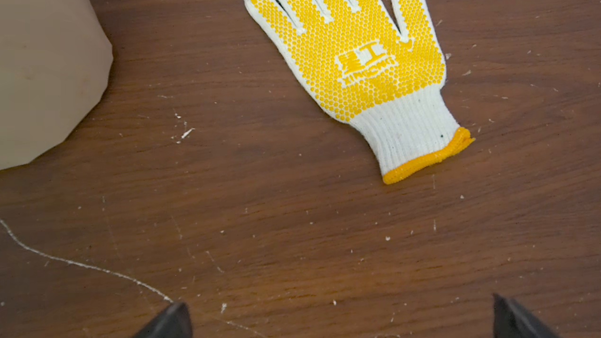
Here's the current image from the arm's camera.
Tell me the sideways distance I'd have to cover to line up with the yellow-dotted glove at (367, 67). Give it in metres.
right: 0.027 metres

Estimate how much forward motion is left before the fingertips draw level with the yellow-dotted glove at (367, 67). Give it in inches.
7.8 inches

